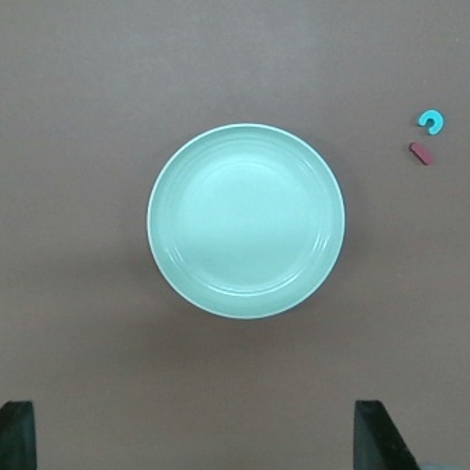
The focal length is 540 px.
Quick one: is the pale mint-green plate at pixel column 246, row 205 leftward of the tool tip?
1: Yes
2: No
2
What's the depth of the pale mint-green plate at pixel column 246, row 205 in this frame?
1: 97.9 cm
2: 55.7 cm
2
Do the fingers need to come up or go down in the wrist cam's view to aim at the pale mint-green plate at pixel column 246, row 205?
1: up
2: down
1
